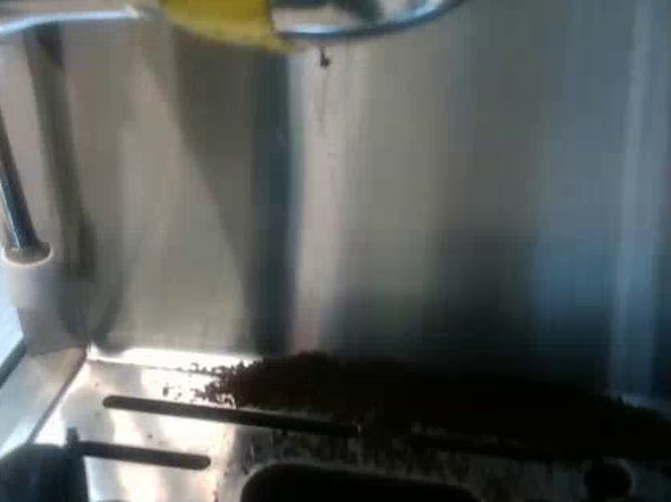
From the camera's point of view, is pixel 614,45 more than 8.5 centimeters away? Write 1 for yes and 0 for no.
1
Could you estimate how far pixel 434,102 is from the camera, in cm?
20.9 centimeters.
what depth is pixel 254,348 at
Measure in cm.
26.1 centimeters.
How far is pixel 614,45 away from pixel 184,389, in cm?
13.8 centimeters.
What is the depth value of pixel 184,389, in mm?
257 millimeters.
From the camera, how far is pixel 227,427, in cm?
24.5 centimeters.
